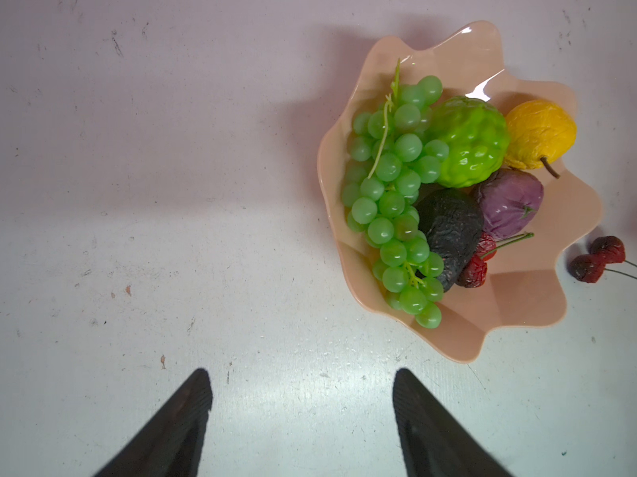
(1) If the hand sits mid-frame, which side of it, left or right, has less room to spare because of the fruit bowl located at column 520, row 297?
Solution: right
(2) To get the dark avocado located at column 451, row 217 centred in the shot as soon as possible, should the camera turn left or right?
Solution: right
